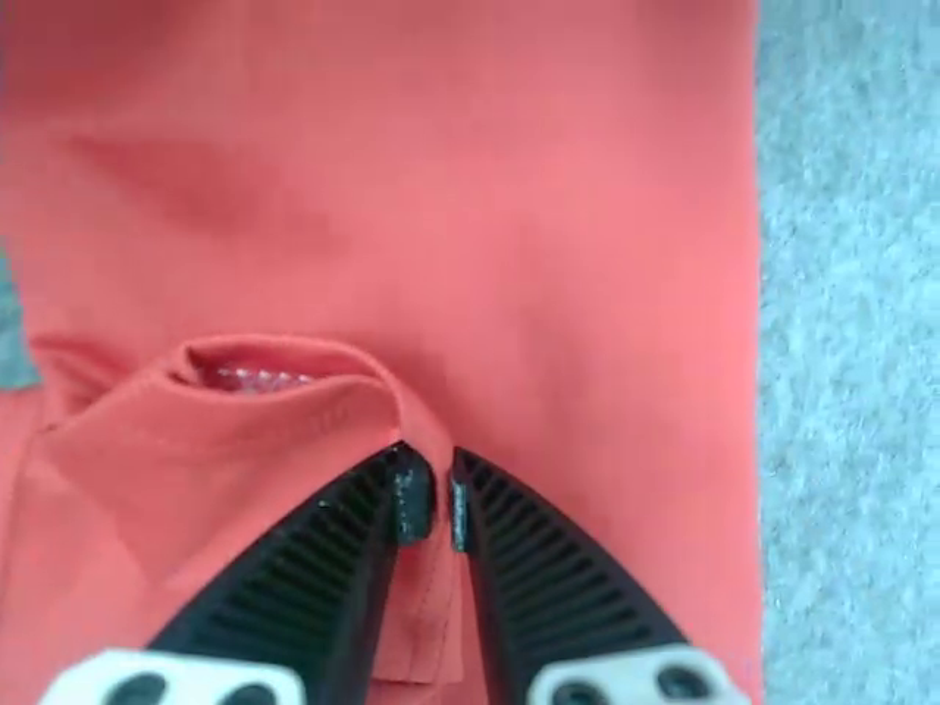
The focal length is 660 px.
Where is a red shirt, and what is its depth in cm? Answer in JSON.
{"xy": [441, 176], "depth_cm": 13.9}
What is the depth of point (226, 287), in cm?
12.9
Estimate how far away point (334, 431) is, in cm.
13.7
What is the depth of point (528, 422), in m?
0.16
